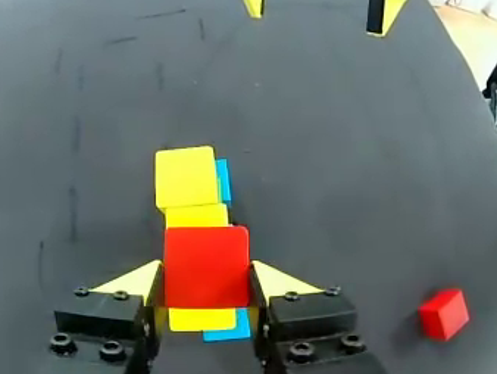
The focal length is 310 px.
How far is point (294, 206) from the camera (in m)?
0.233
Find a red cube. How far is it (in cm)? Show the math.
Position in the image: (206, 264)
Edges: (163, 269), (249, 267)
Size in the image = √((249 − 163)² + (269 − 267)²) = 86 px
Actual size ≈ 3.0 cm
Depth = focal length × actual size / size in the image = 310 × 3.0 / 86 = 10.8 cm
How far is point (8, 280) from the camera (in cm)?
21.6
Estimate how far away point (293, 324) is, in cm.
7.0
